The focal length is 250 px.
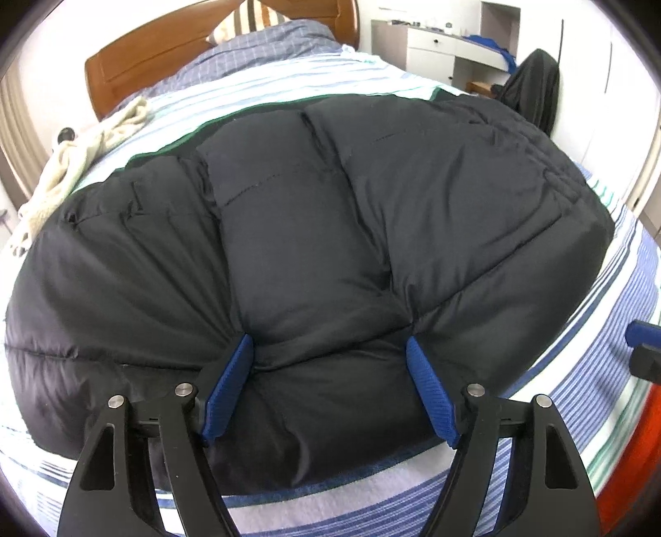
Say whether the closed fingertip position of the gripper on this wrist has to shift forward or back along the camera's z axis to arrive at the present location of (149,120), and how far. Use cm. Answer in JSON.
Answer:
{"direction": "forward", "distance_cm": 41.7}

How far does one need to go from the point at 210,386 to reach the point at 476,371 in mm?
110

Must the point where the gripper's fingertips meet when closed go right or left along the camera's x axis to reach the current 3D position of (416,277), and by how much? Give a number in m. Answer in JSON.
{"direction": "right", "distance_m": 0.041}

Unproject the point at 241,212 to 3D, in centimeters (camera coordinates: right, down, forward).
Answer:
(-4.9, -3.5, 13.4)

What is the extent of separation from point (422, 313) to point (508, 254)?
5.4 cm

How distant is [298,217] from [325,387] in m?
0.082

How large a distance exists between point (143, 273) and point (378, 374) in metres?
0.122

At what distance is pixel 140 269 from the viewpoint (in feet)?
0.342

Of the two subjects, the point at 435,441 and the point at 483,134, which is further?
the point at 483,134

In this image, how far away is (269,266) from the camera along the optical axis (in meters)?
0.118

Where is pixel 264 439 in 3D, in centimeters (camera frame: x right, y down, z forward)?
(-2.5, 6.3, 8.1)

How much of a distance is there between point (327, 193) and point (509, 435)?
0.140 m

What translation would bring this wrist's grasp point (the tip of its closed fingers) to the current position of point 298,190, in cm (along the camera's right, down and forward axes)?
(-1.7, -8.2, 0.5)

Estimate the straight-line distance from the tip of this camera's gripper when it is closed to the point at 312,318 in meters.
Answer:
0.029

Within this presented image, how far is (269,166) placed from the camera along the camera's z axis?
0.142 meters

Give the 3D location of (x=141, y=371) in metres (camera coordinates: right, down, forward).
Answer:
(-0.085, 0.044, 0.087)

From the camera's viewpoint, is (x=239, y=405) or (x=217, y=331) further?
(x=217, y=331)

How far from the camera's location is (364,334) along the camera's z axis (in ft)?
0.351

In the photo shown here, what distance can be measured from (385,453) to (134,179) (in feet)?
0.769

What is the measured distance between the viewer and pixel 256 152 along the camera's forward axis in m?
0.147

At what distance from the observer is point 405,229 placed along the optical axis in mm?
124

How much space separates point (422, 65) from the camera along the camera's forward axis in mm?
1143

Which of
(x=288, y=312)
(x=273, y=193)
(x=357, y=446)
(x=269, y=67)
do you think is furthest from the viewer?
(x=269, y=67)

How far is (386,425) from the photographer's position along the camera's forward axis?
0.089 meters

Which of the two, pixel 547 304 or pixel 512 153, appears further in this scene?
pixel 512 153

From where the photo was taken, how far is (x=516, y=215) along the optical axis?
107mm

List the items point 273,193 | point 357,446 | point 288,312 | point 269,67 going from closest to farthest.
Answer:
point 357,446 < point 288,312 < point 273,193 < point 269,67
